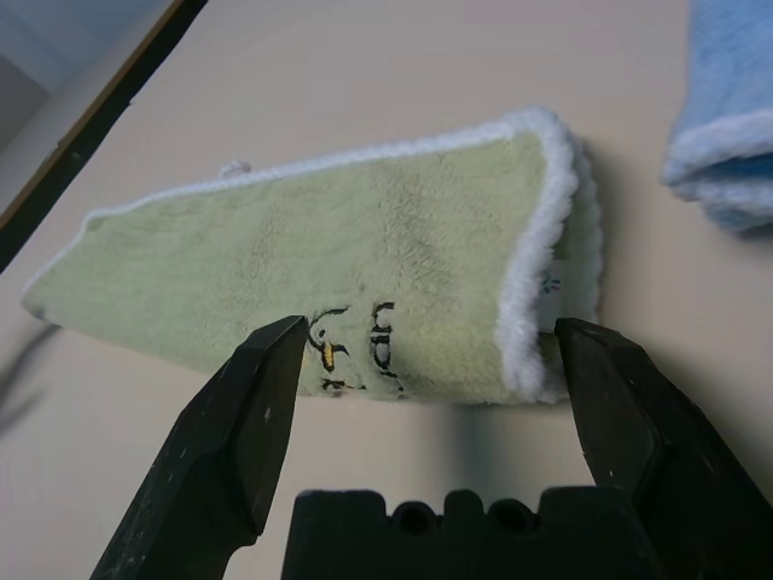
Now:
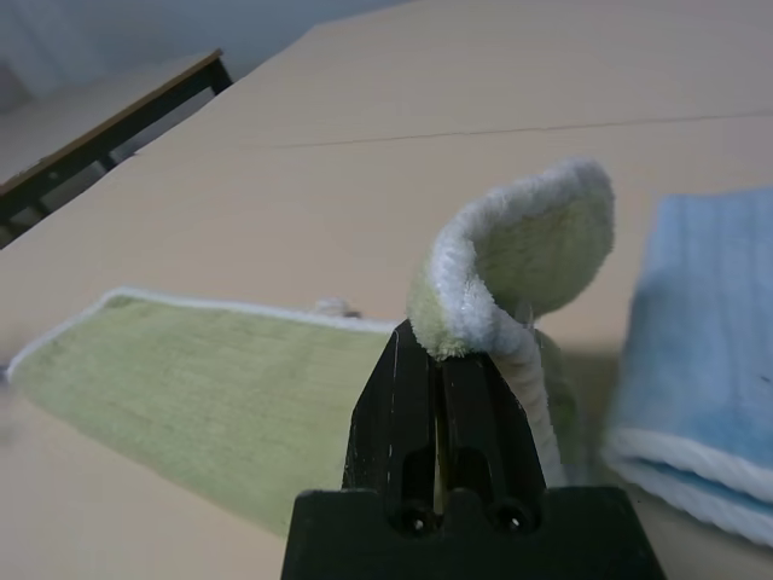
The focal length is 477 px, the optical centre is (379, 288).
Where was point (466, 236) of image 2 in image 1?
moved
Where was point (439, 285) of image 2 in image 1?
moved
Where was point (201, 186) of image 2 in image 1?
[187, 106]
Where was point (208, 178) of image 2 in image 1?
[193, 96]
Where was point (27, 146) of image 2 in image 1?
[48, 136]
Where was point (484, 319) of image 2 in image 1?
moved
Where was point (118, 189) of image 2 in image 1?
[119, 139]
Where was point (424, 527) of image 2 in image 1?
on the gripper
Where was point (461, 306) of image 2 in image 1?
moved
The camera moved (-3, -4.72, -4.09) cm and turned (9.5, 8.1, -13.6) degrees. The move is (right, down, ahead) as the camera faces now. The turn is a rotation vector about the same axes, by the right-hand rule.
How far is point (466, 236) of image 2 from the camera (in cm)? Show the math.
Same point in image 1: it moved, so can't triangulate
Depth ≈ 11.5 cm
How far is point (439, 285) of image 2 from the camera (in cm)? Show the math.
Same point in image 1: it moved, so can't triangulate
Depth ≈ 10.7 cm
